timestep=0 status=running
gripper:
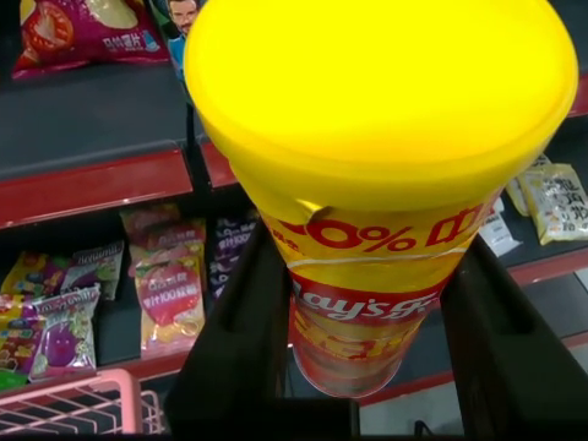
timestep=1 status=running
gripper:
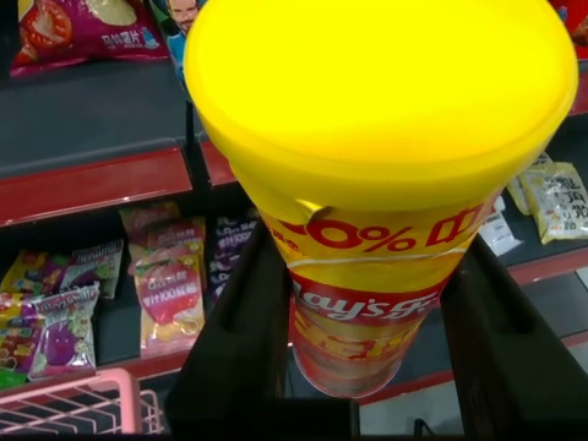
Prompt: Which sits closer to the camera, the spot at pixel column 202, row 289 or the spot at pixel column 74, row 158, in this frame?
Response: the spot at pixel column 74, row 158

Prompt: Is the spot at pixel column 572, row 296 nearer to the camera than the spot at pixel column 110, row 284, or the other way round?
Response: the spot at pixel column 110, row 284

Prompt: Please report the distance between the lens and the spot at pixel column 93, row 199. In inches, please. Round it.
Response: 15 inches

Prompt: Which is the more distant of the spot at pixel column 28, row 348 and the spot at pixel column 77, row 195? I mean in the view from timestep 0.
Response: the spot at pixel column 28, row 348

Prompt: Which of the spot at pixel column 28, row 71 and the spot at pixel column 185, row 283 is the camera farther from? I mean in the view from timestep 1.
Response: the spot at pixel column 185, row 283

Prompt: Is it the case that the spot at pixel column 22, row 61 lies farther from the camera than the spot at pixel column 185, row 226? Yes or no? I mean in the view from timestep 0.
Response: no

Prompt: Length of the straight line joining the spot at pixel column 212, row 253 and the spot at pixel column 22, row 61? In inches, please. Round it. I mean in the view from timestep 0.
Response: 16 inches

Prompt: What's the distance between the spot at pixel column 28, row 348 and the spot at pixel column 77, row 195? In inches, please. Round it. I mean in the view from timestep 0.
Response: 19 inches

